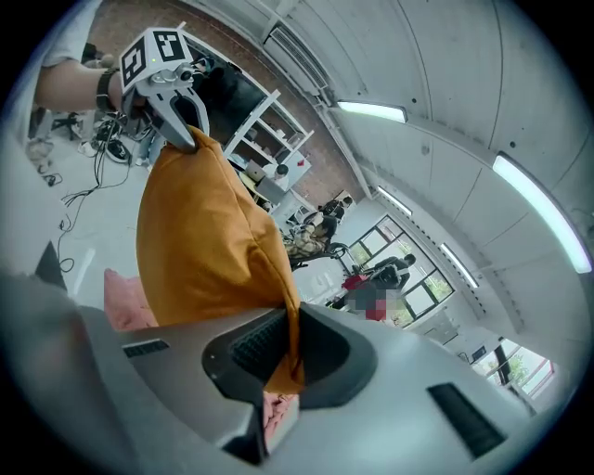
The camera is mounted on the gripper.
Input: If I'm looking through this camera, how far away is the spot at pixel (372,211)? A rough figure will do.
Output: About 5.1 m
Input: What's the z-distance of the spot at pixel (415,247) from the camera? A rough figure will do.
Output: About 4.0 m
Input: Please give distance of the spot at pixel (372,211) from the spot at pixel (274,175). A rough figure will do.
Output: About 4.5 m
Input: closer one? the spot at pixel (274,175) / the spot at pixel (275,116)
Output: The spot at pixel (274,175)
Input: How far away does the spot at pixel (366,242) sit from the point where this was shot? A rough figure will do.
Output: About 5.2 m
